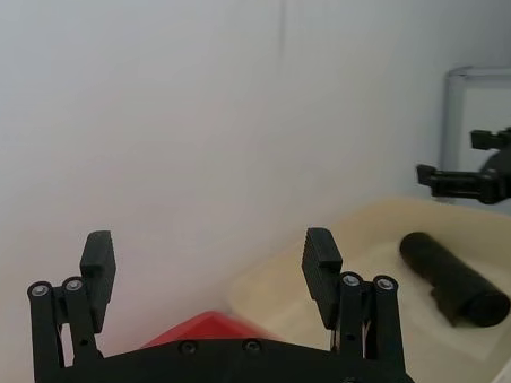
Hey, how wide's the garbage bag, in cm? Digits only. 6.2
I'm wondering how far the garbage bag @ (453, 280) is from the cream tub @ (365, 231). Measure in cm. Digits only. 17.3
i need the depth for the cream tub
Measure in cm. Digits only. 70.4
